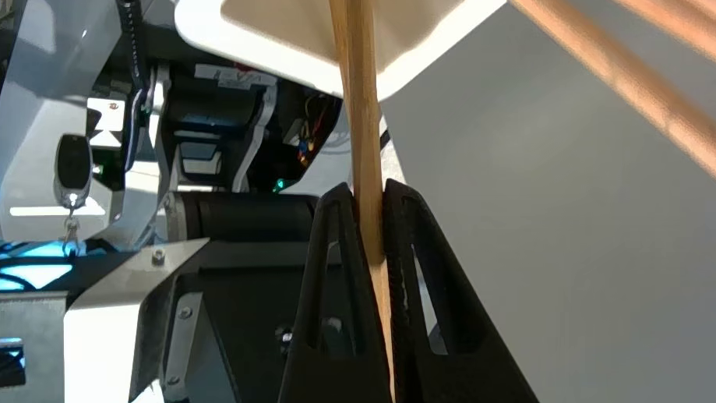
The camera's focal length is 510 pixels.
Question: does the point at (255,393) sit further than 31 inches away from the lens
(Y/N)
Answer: N

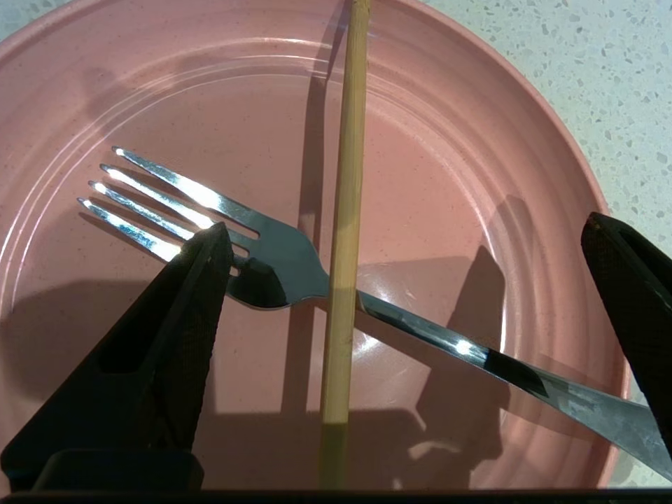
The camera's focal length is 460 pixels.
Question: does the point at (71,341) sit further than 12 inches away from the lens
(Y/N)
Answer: N

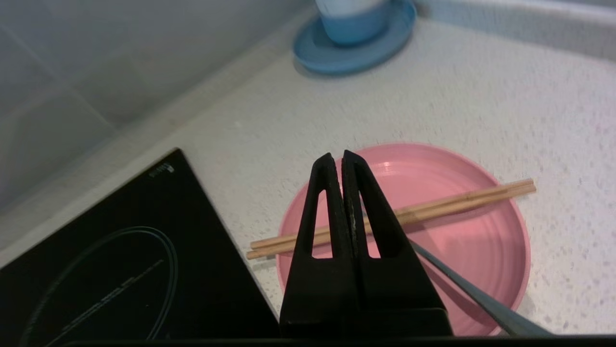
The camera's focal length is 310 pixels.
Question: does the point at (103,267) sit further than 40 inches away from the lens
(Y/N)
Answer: N

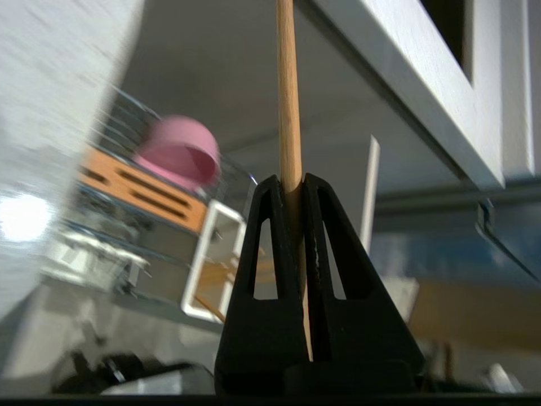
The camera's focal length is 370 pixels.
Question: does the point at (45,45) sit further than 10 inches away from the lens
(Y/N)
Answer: N

